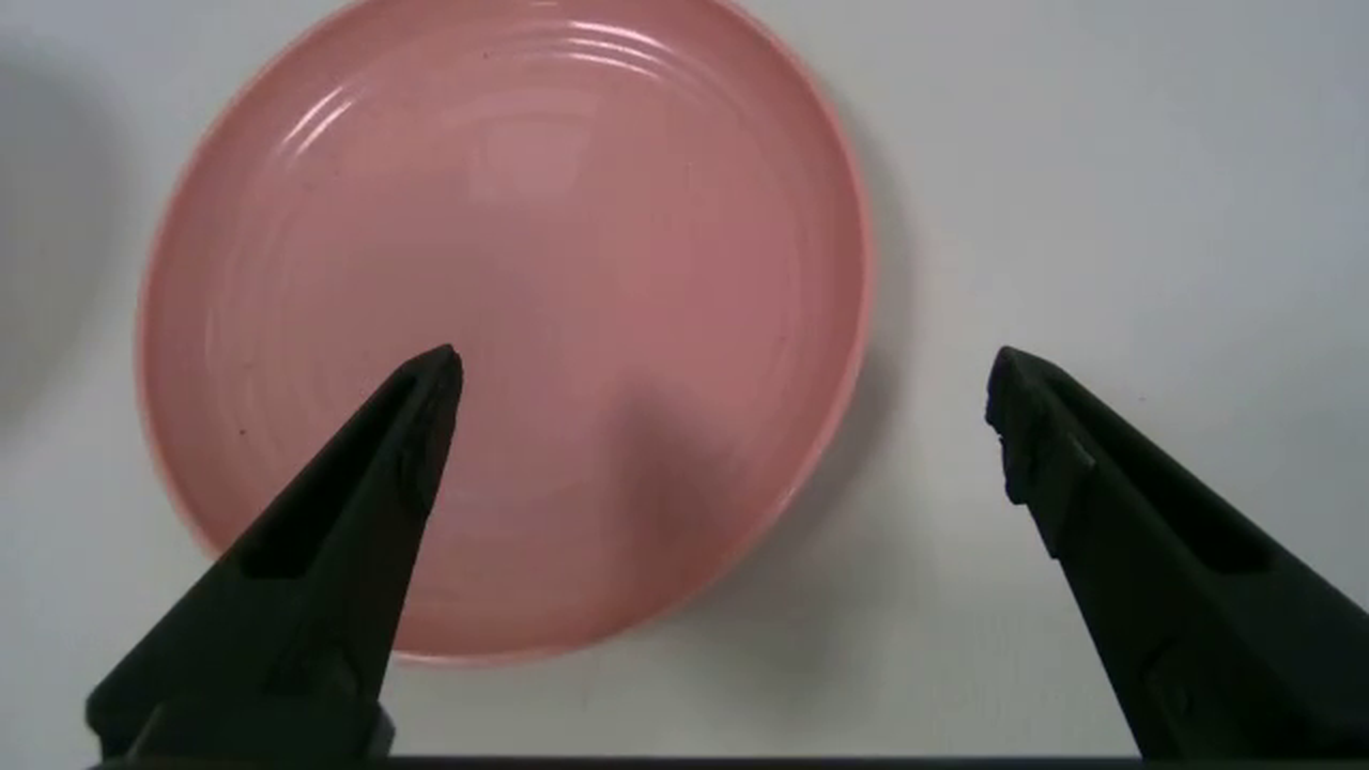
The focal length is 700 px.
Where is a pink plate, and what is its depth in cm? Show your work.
Pixel: (514, 298)
Edges: (140, 330), (865, 330)
Apparent size = 865 − 140 = 725 px
True size ≈ 17.6 cm
Distance = focal length × true size / apparent size = 700 × 17.6 / 725 = 17.0 cm
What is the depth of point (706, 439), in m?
0.16
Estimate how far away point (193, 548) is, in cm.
17.5
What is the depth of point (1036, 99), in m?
0.17
